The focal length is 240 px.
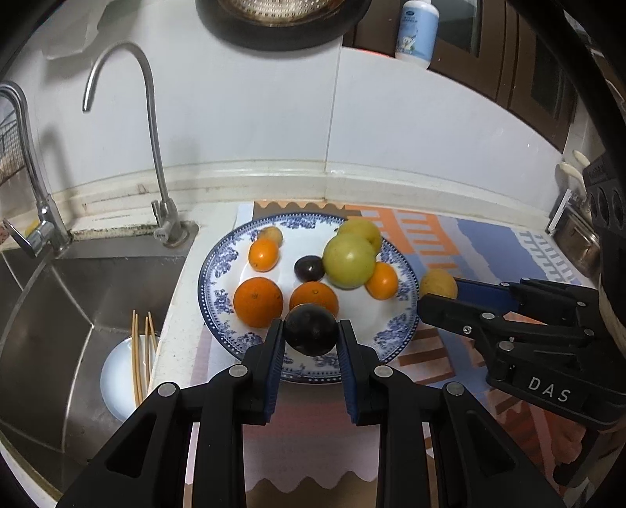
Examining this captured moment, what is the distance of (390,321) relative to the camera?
203mm

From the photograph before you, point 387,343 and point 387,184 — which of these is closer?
point 387,343

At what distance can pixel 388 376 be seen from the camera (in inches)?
2.86

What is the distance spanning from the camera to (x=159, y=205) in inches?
9.33

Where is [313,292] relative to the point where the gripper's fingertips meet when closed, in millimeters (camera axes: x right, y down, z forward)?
(3, -13, 56)

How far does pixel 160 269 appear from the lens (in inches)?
10.85

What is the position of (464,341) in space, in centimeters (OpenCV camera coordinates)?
(15.6, 7.7, 19.8)

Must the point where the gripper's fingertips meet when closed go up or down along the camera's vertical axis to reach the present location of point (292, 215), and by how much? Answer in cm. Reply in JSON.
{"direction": "up", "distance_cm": 10.0}

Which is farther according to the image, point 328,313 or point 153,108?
point 153,108

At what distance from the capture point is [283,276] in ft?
0.797

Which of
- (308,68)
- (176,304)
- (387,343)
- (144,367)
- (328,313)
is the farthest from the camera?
(144,367)

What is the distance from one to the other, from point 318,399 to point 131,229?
14.11 inches

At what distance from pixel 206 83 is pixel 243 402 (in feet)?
1.190

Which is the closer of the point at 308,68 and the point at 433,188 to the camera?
the point at 308,68

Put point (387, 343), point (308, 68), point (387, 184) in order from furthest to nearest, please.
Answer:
point (387, 184) → point (308, 68) → point (387, 343)

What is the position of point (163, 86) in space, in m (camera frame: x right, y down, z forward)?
(-0.211, -0.257, 0.224)

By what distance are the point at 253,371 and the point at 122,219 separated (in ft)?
1.294

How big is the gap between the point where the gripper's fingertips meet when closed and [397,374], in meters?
0.065

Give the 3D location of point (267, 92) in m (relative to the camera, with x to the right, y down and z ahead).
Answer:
(-0.058, -0.238, 0.264)

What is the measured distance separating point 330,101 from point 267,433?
0.382 metres

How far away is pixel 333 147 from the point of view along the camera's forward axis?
33.3cm

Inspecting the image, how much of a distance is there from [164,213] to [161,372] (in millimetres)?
202

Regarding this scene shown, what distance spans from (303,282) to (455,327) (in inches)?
5.84

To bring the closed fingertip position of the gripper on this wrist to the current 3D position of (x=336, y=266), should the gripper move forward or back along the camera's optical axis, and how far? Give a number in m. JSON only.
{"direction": "forward", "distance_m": 0.073}

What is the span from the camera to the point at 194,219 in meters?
0.316

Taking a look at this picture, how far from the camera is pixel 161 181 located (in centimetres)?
24.0

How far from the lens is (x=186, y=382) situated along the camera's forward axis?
15.3 cm
